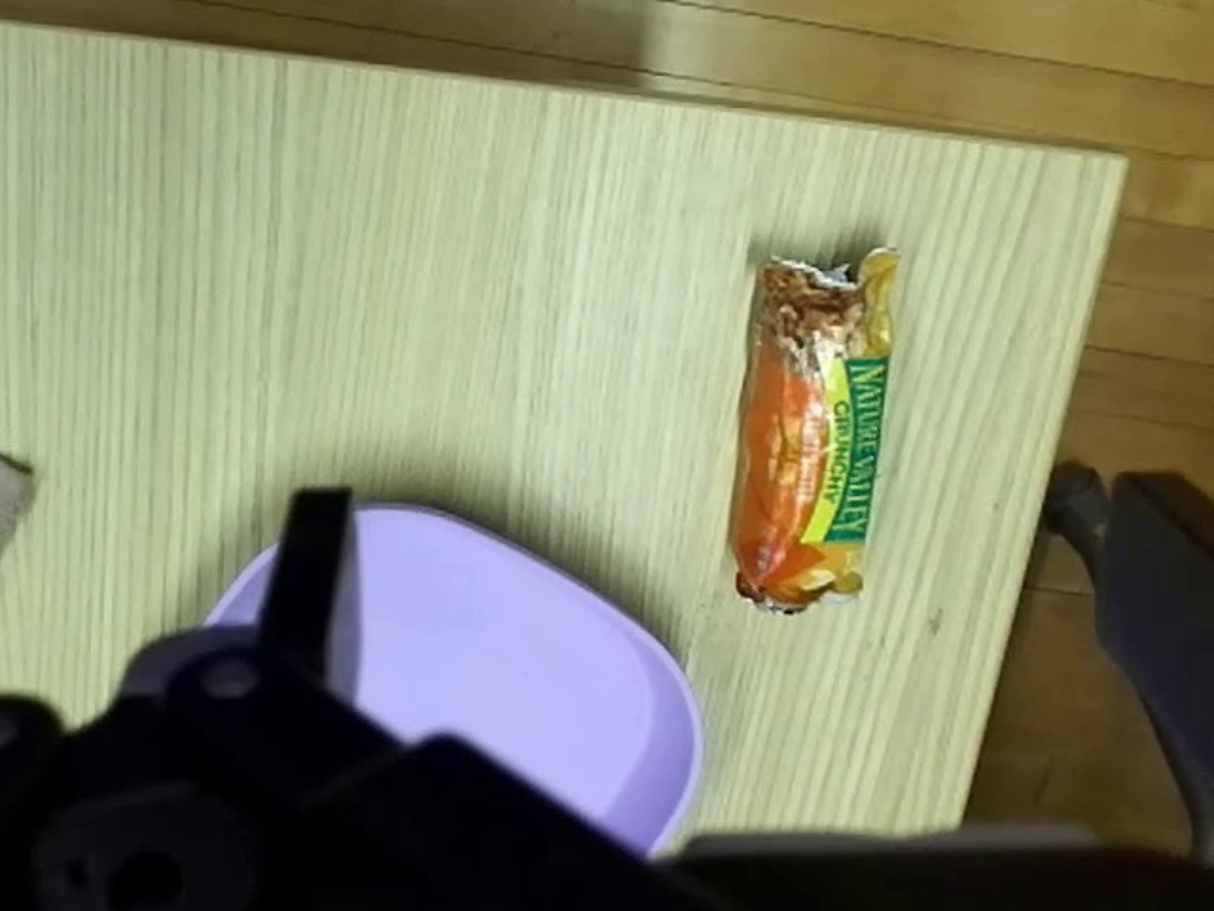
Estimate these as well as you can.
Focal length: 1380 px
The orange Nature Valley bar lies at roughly 46 cm from the camera.
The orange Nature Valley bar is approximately 5 cm in width.
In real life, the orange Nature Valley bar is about 12 cm long.
